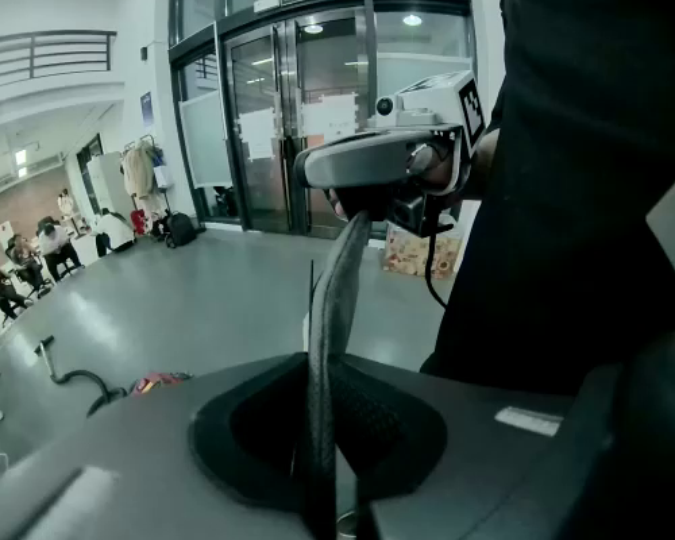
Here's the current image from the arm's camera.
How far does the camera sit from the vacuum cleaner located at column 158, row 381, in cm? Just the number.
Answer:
50
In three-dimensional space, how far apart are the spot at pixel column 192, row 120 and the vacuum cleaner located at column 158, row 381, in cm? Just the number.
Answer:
289
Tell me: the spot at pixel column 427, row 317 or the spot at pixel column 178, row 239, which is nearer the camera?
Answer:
spot at pixel column 427, row 317
